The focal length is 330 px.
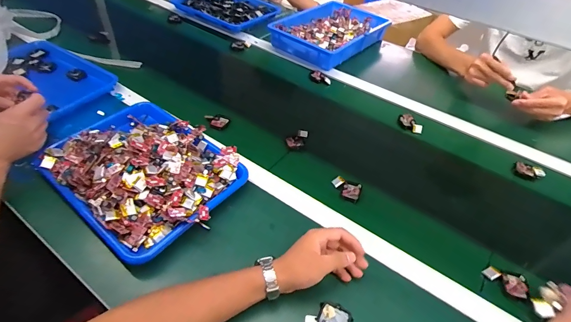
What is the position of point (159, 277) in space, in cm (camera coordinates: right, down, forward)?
(-19.0, 17.5, 49.6)

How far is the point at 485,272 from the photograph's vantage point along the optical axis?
0.52 metres

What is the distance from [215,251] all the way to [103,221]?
0.576ft

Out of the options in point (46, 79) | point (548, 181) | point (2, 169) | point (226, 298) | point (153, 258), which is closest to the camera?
point (226, 298)

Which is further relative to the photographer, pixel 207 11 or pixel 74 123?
pixel 207 11

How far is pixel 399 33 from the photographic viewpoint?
2.23m

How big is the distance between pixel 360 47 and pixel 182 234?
755mm

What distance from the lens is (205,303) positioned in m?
0.42

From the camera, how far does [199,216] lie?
20.16 inches

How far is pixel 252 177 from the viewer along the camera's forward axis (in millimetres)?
598

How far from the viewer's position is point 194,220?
0.51m

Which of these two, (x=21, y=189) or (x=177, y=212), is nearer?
(x=177, y=212)

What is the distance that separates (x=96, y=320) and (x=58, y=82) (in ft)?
2.08

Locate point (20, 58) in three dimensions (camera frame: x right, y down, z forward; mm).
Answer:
(-659, -255, 816)

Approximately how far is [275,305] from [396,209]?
0.28 metres

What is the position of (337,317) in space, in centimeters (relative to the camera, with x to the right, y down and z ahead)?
(7.2, 21.7, 45.4)

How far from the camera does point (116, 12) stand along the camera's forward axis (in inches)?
52.57

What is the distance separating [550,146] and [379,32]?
0.56 meters

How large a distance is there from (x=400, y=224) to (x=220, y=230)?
1.061 ft

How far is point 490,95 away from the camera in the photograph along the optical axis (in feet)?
2.94

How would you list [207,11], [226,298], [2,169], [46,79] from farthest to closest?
[207,11], [46,79], [2,169], [226,298]

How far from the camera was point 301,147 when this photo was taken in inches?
27.02
